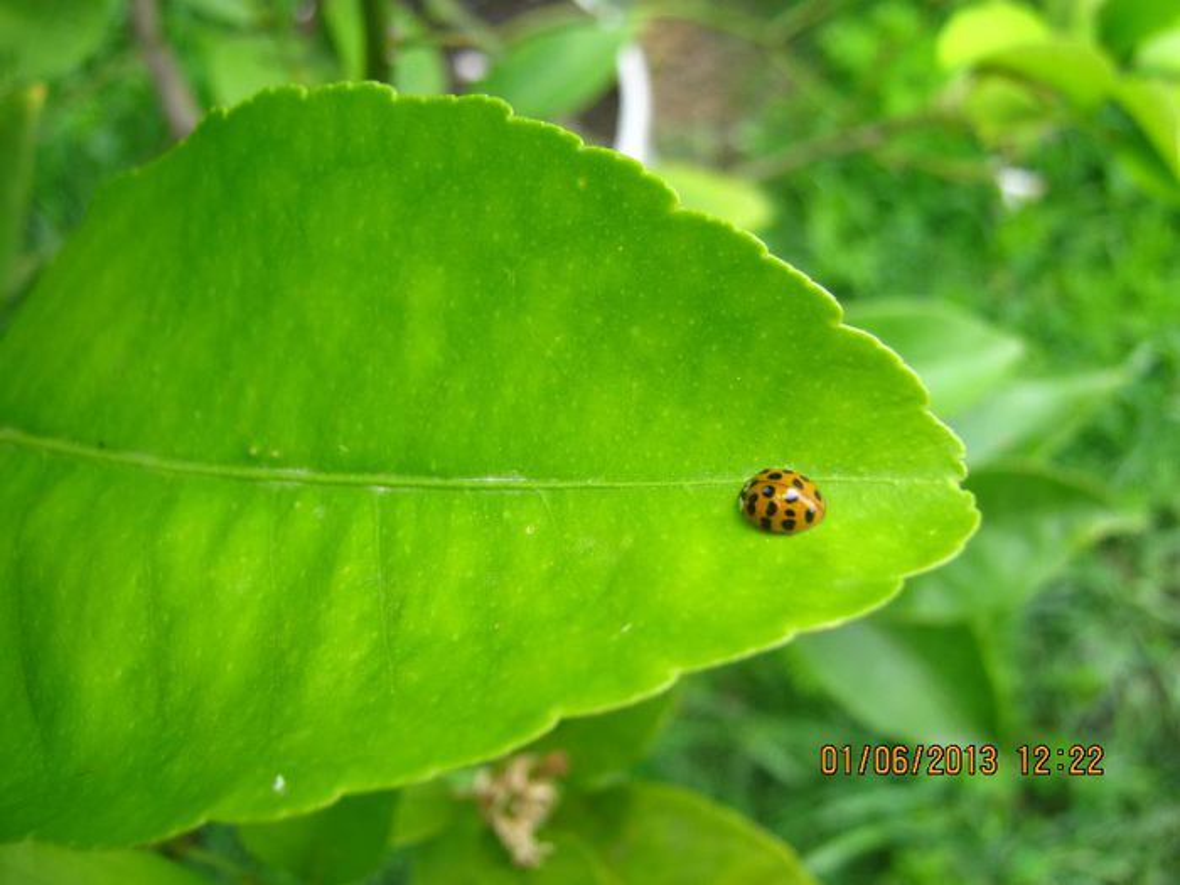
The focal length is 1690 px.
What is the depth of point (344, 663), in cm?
12.0
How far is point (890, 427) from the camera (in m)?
0.119
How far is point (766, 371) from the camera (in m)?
0.119
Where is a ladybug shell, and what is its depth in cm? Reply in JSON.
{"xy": [781, 501], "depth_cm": 11.8}
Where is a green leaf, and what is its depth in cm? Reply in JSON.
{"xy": [619, 845], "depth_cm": 17.5}
